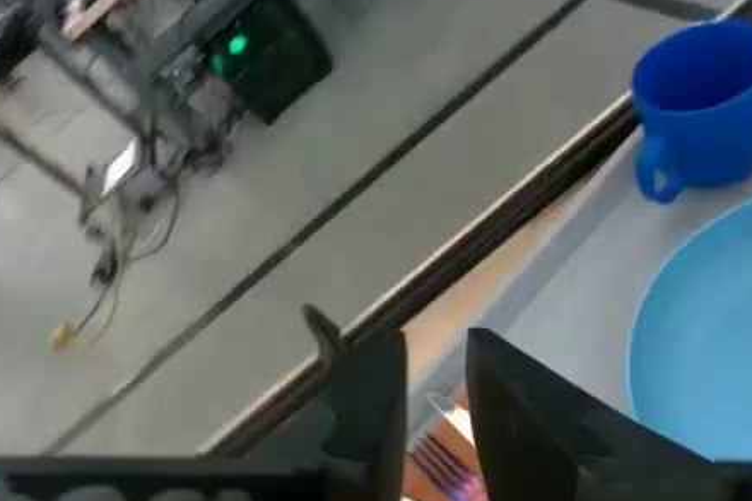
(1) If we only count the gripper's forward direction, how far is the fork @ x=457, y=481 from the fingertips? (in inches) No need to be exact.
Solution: 9 in
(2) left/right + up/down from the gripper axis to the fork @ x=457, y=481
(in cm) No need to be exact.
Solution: right 4 cm; down 23 cm
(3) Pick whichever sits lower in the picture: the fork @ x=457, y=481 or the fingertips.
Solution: the fork @ x=457, y=481
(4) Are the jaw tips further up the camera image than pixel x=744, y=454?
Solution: yes
